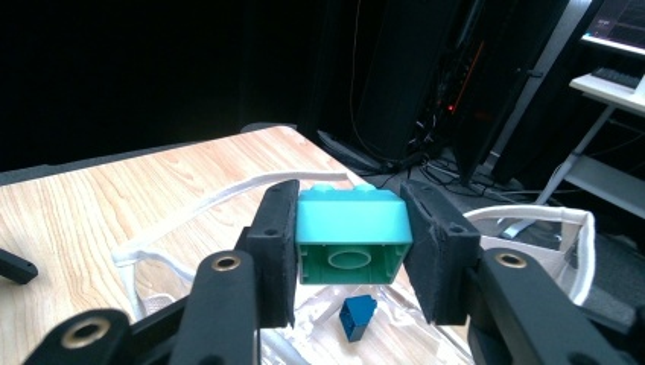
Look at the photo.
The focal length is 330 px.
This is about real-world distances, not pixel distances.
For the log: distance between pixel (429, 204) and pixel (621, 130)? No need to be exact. Roughly 2.0 metres.
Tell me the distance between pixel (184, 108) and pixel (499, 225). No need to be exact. Around 1.6 metres.
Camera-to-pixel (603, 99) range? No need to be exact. The camera is 1.1 metres from pixel (603, 99).
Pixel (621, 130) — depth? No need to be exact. 1.5 metres.
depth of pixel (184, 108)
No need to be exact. Around 1.4 metres.
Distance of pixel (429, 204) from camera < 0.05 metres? Nope.
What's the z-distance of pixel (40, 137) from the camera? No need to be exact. It's roughly 1.1 metres from the lens.
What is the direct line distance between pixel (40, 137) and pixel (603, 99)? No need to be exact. Around 1.9 metres.
